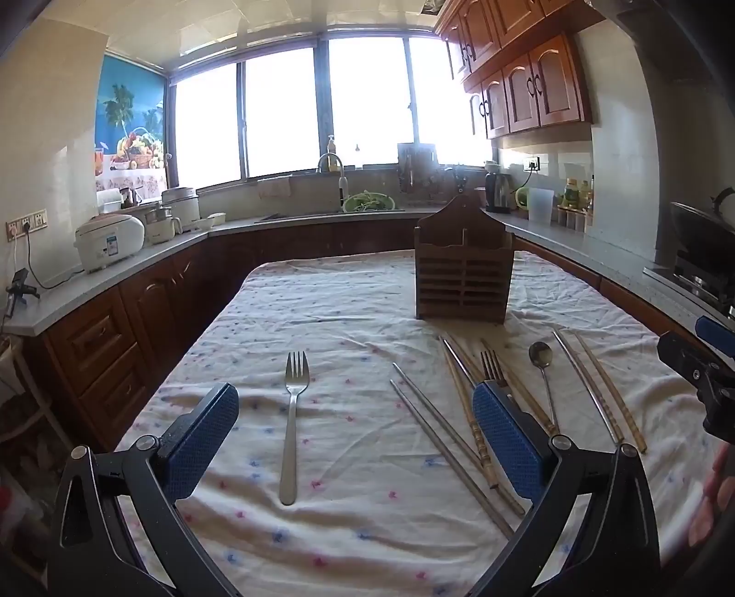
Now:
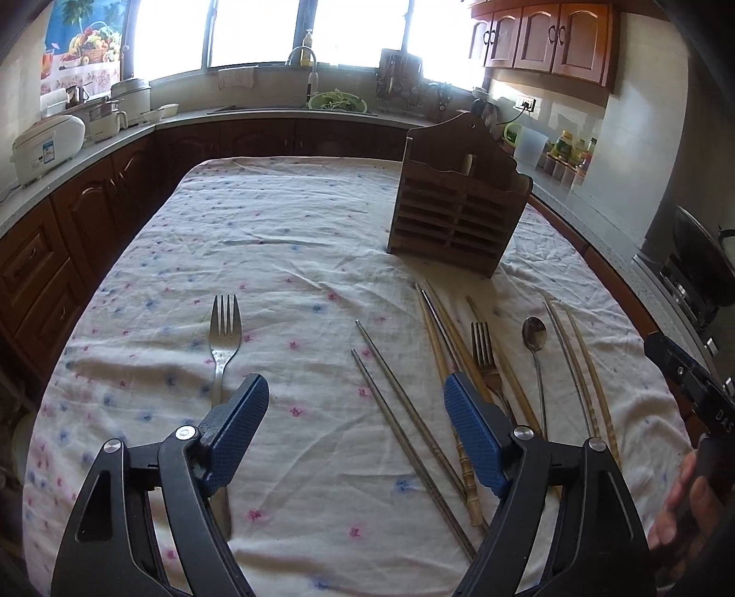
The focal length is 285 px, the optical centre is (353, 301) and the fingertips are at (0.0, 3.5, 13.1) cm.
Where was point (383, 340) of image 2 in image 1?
[413, 373]
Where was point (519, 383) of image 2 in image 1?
[528, 390]
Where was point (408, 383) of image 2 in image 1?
[433, 397]
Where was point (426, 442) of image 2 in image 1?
[448, 433]
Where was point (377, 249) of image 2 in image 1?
[408, 318]
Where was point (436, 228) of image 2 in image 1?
[449, 292]
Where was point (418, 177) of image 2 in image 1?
[428, 255]
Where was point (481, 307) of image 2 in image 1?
[493, 344]
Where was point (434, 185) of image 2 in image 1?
[441, 259]
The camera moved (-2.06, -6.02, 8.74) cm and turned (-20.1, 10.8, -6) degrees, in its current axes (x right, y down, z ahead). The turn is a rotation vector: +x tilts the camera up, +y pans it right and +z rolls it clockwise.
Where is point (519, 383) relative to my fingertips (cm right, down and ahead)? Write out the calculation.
Same point in image 1: (528, 390)
Lens distortion: too large to triangulate
Depth by eye ≈ 21.9 cm
Right of the camera ≈ 15.1 cm
Down from the camera ≈ 7.4 cm
From the fingertips = (right, down, depth) − fingertips = (15.1, 7.4, 21.9) − (0.0, 3.5, 13.1) = (15.1, 3.9, 8.8) cm
Between the fingers? no
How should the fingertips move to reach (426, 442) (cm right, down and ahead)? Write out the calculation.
Same point in image 1: (448, 433)
Lens distortion: noticeable, but triangulation still works here
Without the rotation = (448, 433) rotated by (20.1, -10.8, 6) degrees = (378, 327)
Shift in y = 327 − 442 = -115 px
Pixels from centre = 327 − 301 = 26 px
Depth = (focal length × move down − pixels from centre × move ahead) / shift = (285 × (-6.02) − 26 × 8.74) / (-115) = (-1715.7 − 227.24) / (-115) = -1942.94 / (-115) = 16.9 cm
Right of the camera ≈ 4.9 cm
Down from the camera ≈ 9.3 cm
From the fingertips = (right, down, depth) − fingertips = (4.9, 9.3, 16.9) − (0.0, 3.5, 13.1) = (4.9, 5.8, 3.8) cm
Between the fingers? no
